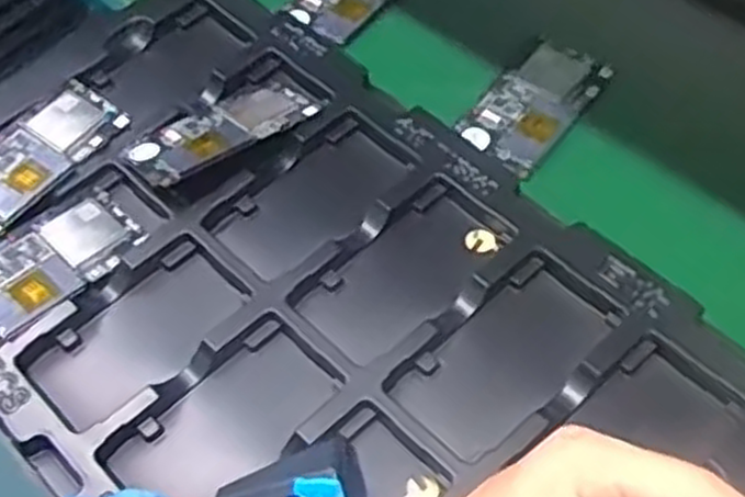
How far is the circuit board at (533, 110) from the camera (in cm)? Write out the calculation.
Endpoints: (577, 52), (489, 156)
Actual span: about 9.4 cm
Span in pixels = sqrt((577 - 489)^2 + (156 - 52)^2) = 136 px
Focal length: about 850 px
Depth = focal length * actual span / span in pixels = 850 * 9.4 / 136 = 58.8 cm
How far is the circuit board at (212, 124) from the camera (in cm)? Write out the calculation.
Endpoints: (136, 171), (305, 90)
Actual span: about 12.5 cm
Span in pixels = sqrt((305 - 136)^2 + (171 - 90)^2) = 187 px
Depth = focal length * actual span / span in pixels = 850 * 12.5 / 187 = 56.8 cm
